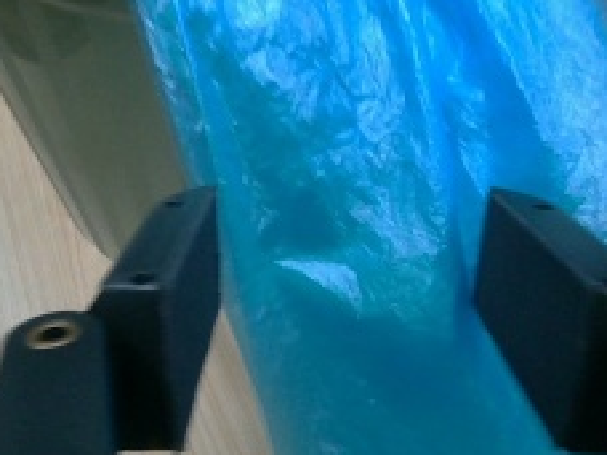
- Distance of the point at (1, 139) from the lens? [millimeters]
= 311
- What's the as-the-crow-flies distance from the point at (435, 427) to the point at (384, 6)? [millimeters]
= 86
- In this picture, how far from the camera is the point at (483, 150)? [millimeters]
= 112
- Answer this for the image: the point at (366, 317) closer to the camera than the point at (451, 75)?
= Yes
